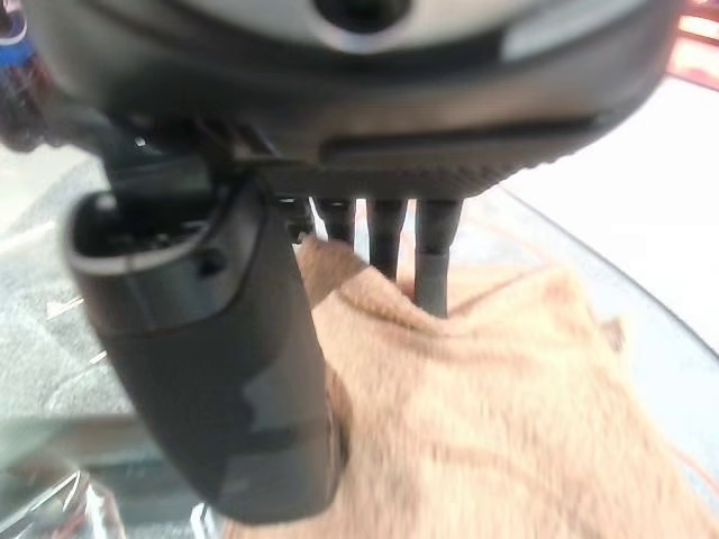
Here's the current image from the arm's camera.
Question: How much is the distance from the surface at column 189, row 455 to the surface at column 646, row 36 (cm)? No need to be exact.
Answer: Just about 9 centimeters.

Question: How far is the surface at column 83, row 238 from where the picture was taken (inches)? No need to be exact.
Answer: About 2 inches from the camera.

